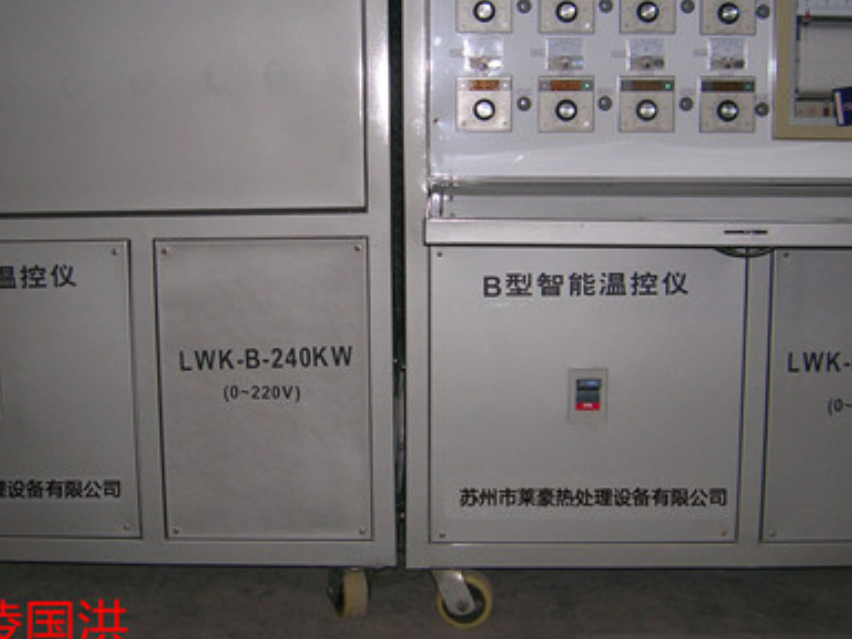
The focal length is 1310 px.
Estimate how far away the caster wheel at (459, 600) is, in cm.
232.0
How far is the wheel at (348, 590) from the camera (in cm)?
233.5
